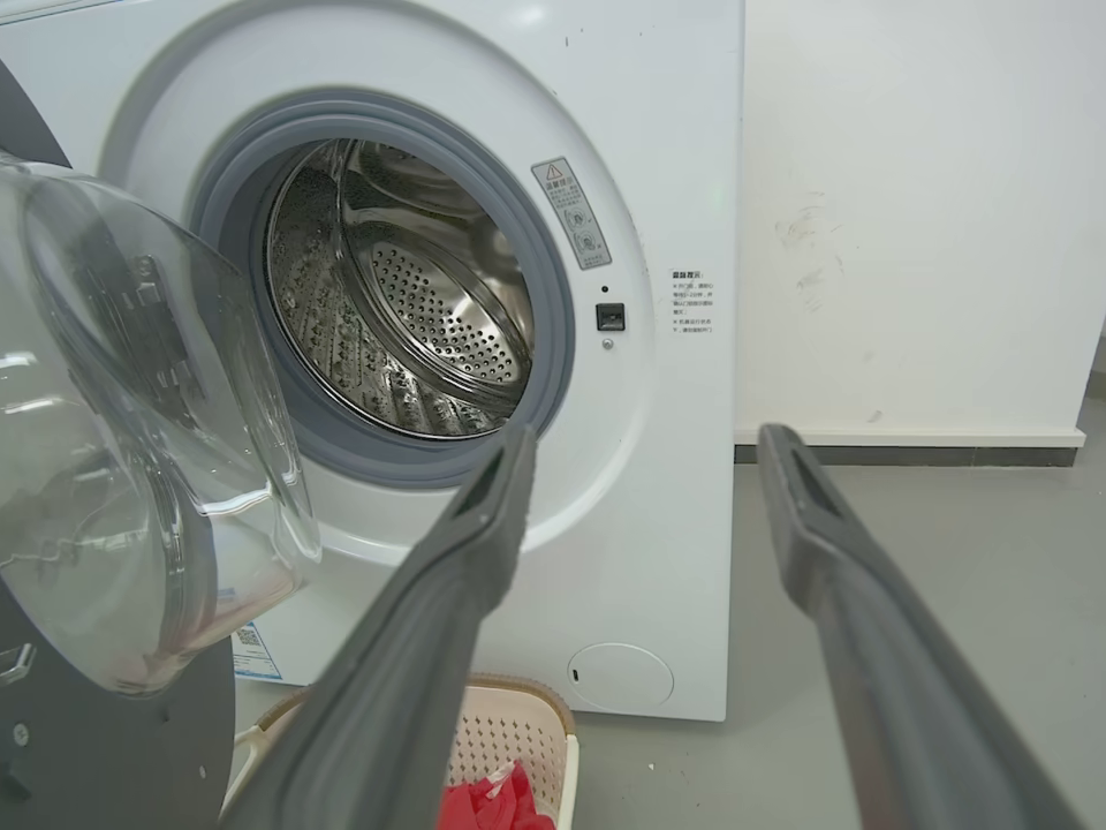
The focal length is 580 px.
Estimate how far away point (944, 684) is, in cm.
6.3
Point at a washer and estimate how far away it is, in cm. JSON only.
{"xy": [505, 125], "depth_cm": 40.0}
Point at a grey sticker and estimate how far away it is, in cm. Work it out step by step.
Pixel: (555, 176)
Edge pixels: (548, 162), (599, 265)
Apparent size = √((599 - 548)² + (265 - 162)²) = 115 px
Real size ≈ 8.0 cm
Depth = focal length × real size / apparent size = 580 × 8.0 / 115 = 40.3 cm
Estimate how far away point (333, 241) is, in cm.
81.7
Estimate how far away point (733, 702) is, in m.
0.681
